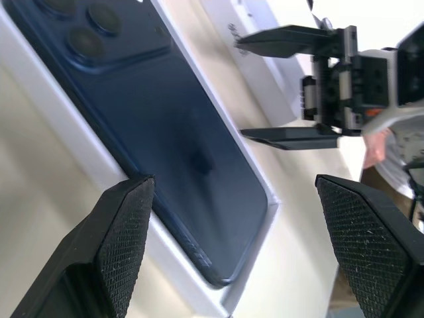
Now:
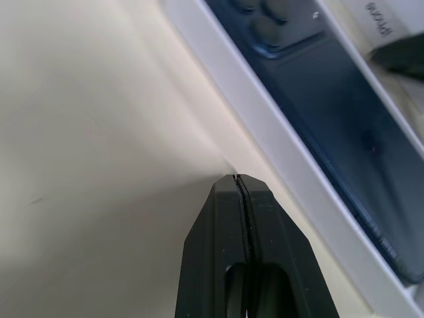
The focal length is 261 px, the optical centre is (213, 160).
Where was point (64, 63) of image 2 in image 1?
out of view
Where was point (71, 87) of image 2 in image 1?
out of view
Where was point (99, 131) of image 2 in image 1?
out of view
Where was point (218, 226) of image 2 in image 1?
on the gripper
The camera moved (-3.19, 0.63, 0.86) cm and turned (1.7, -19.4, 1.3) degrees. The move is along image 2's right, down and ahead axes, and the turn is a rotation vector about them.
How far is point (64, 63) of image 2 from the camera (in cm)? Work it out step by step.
Same point in image 1: out of view, so can't triangulate
Estimated depth ~ 8.9 cm
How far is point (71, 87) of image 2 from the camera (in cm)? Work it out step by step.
Same point in image 1: out of view, so can't triangulate
Estimated depth ~ 8.8 cm
